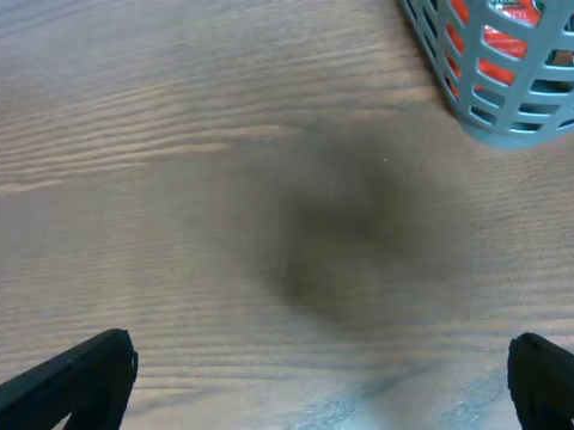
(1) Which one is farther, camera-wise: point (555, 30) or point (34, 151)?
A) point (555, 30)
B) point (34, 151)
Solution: B)
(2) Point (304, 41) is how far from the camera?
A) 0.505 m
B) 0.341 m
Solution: B)
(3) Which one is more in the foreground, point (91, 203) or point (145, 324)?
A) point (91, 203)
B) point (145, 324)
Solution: B)
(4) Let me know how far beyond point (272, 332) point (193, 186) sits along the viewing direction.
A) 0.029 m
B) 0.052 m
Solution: B)
